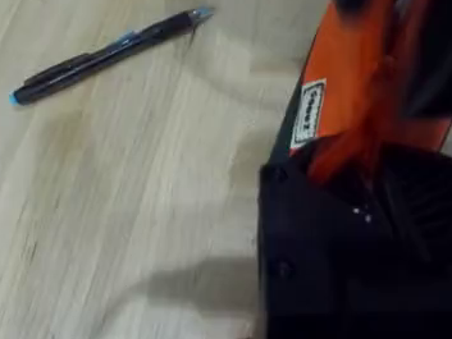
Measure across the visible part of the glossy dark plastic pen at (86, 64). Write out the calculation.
True size ≈ 14.5 cm
Endpoints: (11, 98), (211, 9)
Size in pixels = sqrt((211 - 11)^2 + (98 - 9)^2) = 219 px
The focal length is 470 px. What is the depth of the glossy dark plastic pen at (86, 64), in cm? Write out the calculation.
Distance from the camera = focal length * true size / size in pixels = 470 * 14.5 / 219 = 31.1 cm
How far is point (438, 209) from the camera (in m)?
0.143
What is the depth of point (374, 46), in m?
0.192
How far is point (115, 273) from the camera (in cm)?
26.2
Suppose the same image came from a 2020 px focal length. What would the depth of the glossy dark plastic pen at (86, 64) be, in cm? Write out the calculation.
Distance from the camera = focal length * true size / size in pixels = 2020 * 14.5 / 219 = 133.7 cm
